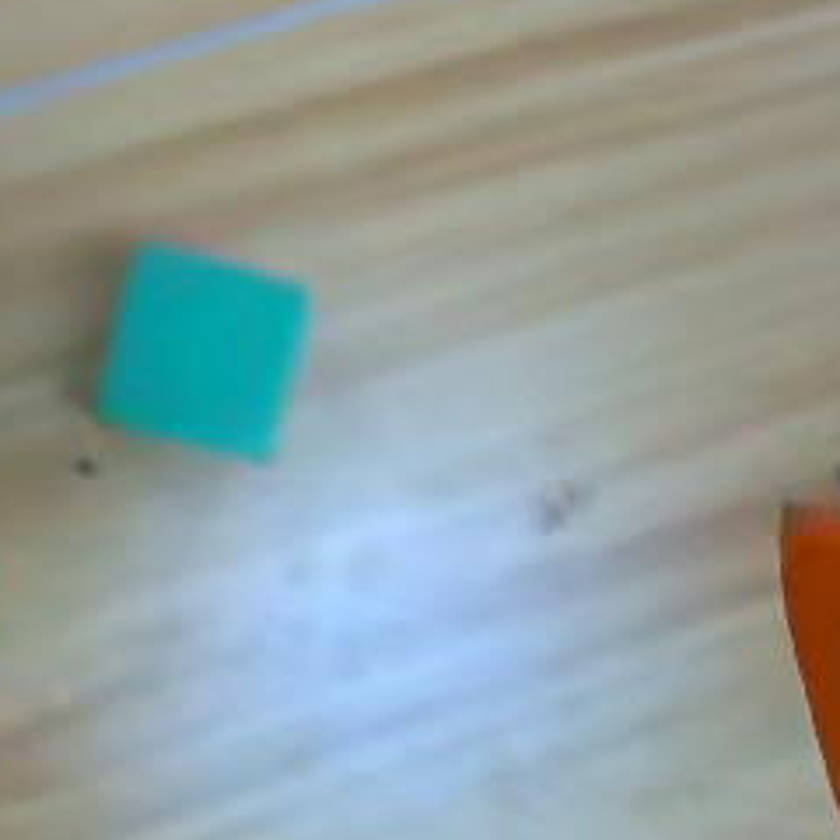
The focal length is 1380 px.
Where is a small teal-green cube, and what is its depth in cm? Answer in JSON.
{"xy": [204, 355], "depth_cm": 30.0}
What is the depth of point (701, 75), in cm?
35.4
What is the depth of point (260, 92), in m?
0.34
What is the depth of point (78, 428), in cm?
33.6
